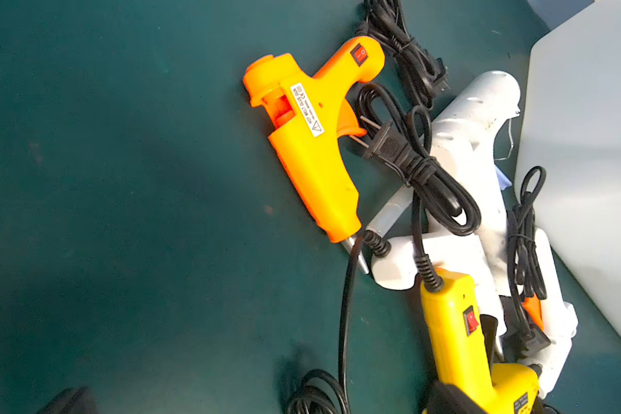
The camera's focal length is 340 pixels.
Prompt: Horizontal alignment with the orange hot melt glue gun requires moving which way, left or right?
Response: Right

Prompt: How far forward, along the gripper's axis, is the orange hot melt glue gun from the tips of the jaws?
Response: 11.1 cm

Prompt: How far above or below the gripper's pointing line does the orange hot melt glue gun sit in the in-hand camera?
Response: Up 4.1 cm

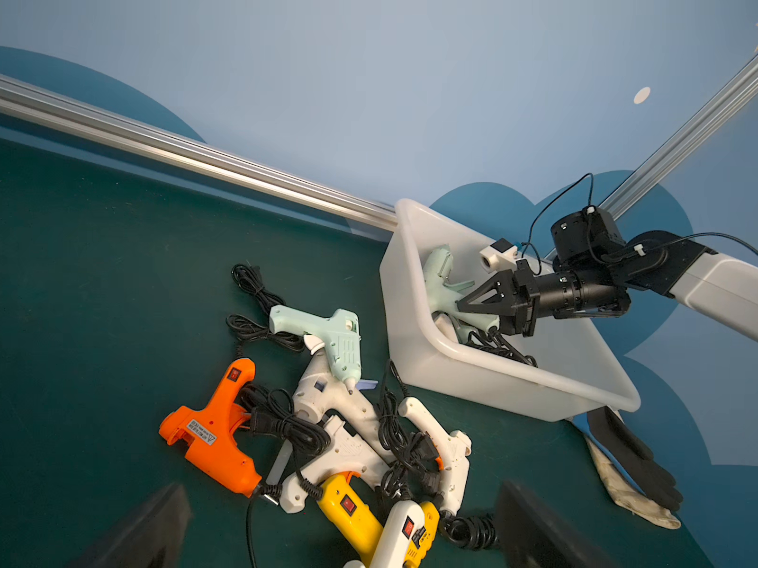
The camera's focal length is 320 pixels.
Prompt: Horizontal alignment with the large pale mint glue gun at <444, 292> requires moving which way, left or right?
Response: Right

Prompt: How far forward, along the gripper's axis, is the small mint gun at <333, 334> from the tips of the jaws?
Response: 24.2 cm

